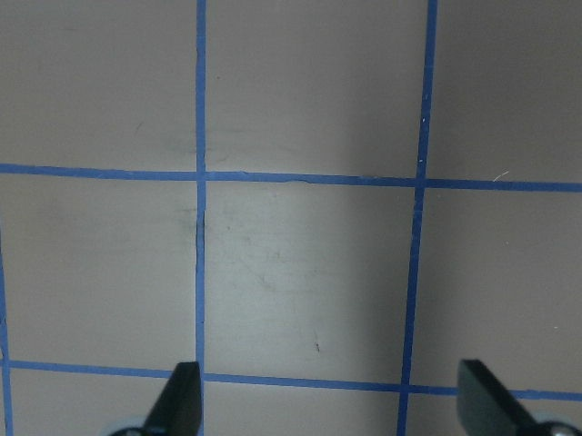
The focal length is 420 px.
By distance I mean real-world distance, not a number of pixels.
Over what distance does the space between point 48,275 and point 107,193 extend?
0.124m

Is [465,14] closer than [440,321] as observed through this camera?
Yes

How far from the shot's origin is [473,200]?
0.458 meters

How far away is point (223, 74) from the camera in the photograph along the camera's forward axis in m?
0.455

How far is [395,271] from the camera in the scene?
0.473 m

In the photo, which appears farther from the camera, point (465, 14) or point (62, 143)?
point (62, 143)

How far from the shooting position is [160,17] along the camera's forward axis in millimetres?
451

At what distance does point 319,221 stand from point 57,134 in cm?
31.1

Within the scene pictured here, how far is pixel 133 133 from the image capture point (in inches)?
18.44

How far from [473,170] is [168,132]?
0.336 metres

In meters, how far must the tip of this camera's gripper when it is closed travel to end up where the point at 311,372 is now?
0.357

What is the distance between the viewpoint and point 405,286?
0.475 m

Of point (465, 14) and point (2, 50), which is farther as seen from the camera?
point (2, 50)

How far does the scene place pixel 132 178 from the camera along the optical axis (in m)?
0.475

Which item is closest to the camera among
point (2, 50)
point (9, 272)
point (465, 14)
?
point (465, 14)

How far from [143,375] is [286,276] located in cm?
21.4

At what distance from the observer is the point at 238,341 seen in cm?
49.4

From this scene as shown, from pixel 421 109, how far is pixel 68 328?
18.87 inches

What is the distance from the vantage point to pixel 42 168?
1.572ft

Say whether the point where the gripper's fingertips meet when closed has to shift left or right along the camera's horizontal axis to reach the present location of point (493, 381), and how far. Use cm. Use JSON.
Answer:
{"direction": "right", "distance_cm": 4.8}

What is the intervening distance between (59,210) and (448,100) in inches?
17.78

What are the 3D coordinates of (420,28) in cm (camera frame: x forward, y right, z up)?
(43.9, 13.1, 19.7)

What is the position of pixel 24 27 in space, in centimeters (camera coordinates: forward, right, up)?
(45.9, -29.8, 20.9)

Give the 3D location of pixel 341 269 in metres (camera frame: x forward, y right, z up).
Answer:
(0.476, 0.053, -0.059)

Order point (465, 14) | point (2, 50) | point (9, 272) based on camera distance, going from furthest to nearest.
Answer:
1. point (9, 272)
2. point (2, 50)
3. point (465, 14)

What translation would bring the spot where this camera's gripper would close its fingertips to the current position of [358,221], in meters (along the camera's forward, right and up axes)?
(0.308, 0.059, 0.054)

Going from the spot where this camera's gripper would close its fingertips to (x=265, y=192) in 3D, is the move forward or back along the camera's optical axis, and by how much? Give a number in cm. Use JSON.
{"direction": "forward", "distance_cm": 30.9}
